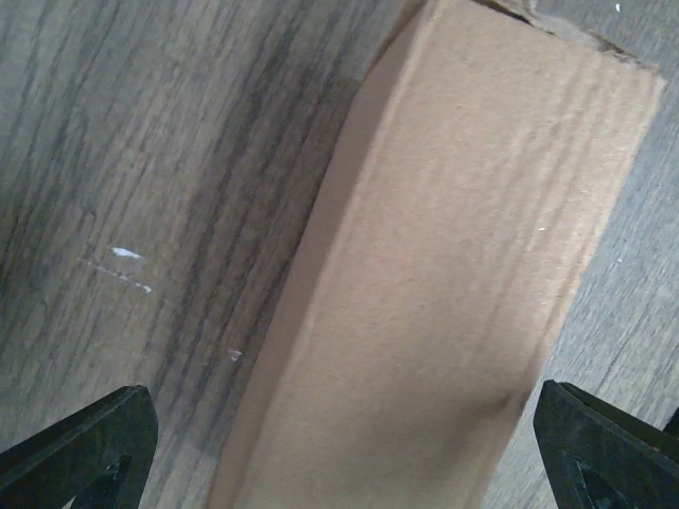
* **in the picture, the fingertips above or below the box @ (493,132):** below
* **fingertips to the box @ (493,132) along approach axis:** 14 millimeters
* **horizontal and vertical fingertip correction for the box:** 29 millimeters right, 60 millimeters up
